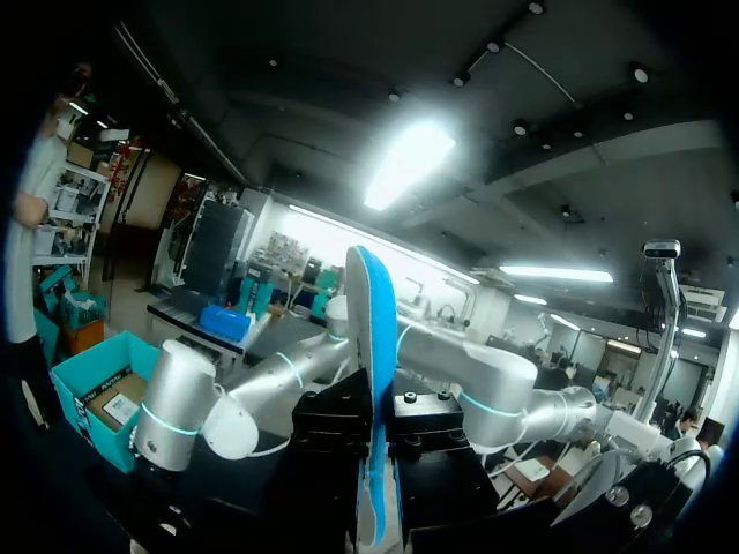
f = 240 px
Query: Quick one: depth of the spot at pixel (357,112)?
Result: Approx. 92.8 inches.
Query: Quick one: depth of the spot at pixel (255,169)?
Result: Approx. 181.3 inches.
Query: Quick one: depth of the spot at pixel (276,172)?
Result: Approx. 190.3 inches.
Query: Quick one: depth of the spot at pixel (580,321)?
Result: Approx. 197.2 inches.
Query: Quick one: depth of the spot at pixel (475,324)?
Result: Approx. 233.0 inches.
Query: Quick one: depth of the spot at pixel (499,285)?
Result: Approx. 231.4 inches.
